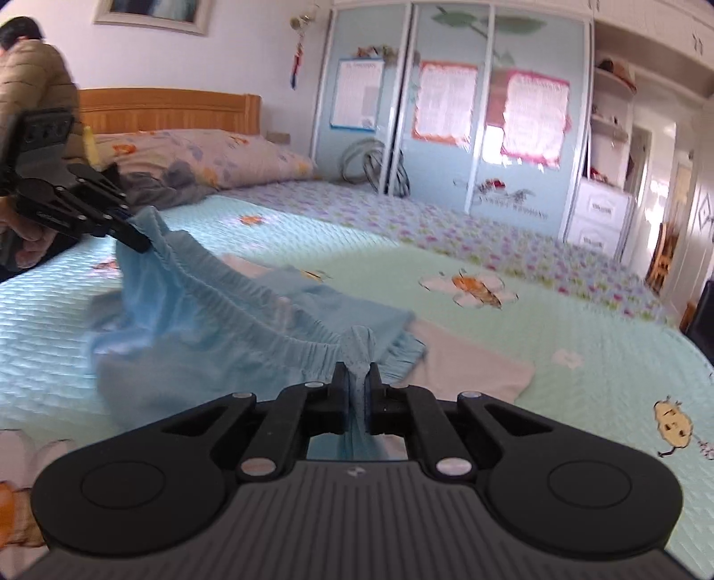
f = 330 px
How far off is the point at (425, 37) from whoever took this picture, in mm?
around 1899 millimetres
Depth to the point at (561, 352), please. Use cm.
around 36.2 centimetres
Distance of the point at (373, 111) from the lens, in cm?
around 229.0 centimetres
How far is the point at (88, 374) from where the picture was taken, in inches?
around 7.6 inches
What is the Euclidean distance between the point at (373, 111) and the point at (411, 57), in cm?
around 52.9 centimetres
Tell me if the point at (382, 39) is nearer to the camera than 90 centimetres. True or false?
false
